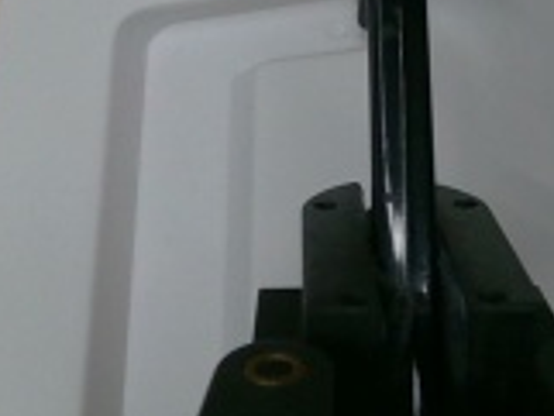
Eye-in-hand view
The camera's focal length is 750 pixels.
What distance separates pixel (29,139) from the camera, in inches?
7.6

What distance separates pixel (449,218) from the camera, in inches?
3.7

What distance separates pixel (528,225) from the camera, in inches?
6.2

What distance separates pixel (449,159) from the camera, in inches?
6.5

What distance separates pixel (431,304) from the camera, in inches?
3.3

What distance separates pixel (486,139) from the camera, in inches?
6.4

